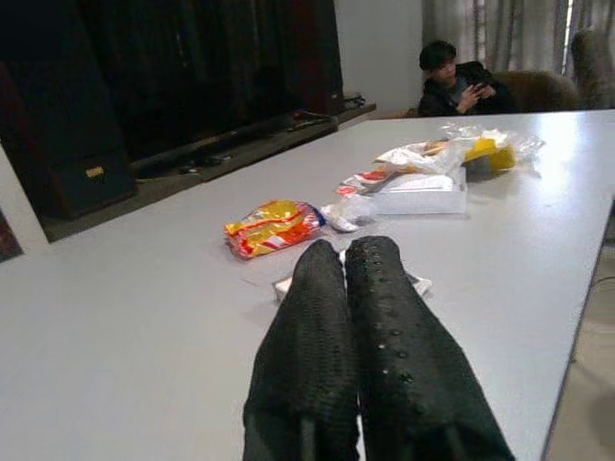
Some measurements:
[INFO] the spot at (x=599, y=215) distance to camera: 429mm.
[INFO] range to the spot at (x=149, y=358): 325mm.
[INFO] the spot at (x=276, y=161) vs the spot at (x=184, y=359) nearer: The spot at (x=184, y=359).
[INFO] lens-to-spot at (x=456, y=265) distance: 382mm.
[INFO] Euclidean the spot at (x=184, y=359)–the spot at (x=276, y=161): 690mm.
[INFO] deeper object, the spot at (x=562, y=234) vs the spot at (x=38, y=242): The spot at (x=38, y=242).
